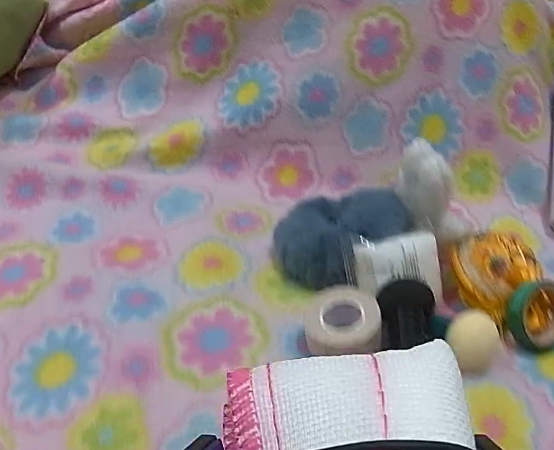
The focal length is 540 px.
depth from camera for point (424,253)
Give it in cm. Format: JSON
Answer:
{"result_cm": 36.5}
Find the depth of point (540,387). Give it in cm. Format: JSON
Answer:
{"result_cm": 30.2}
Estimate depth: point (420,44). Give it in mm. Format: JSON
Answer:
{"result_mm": 511}
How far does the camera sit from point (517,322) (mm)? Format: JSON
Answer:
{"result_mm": 334}
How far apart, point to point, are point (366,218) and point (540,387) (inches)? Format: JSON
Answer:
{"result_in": 6.7}
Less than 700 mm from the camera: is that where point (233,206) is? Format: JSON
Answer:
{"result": true}
